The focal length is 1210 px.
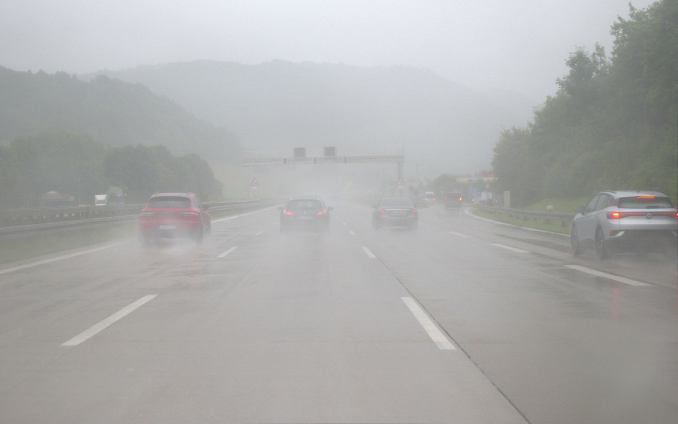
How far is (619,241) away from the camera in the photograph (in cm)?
2601

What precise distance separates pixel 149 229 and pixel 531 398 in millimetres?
26816

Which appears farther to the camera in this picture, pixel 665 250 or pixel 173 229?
pixel 173 229

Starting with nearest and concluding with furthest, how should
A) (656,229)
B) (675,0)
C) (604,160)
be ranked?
(656,229)
(675,0)
(604,160)

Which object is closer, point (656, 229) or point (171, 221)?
point (656, 229)

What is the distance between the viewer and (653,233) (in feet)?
84.7

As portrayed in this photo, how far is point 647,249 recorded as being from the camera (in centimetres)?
2597

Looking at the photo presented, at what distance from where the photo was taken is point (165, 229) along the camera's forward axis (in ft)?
115

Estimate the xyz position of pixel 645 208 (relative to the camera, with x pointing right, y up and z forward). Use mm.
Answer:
(6670, -15, 26109)

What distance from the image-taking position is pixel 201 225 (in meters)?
35.5

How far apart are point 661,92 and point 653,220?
131 ft

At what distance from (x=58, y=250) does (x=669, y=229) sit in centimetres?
1528

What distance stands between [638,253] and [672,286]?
99 cm

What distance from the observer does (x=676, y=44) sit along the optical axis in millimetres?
63631

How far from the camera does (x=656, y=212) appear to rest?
2581 cm

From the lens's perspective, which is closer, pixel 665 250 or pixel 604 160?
pixel 665 250

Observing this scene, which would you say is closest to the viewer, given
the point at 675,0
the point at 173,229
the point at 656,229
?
the point at 656,229

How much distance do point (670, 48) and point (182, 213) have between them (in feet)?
120

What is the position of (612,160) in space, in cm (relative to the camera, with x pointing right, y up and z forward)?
(1693, 286, 7430)

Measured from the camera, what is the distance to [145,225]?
116 ft

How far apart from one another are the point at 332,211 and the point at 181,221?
7.54 meters

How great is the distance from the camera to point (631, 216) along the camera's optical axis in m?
25.9

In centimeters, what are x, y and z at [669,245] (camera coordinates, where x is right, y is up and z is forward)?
(708, -81, 2577)
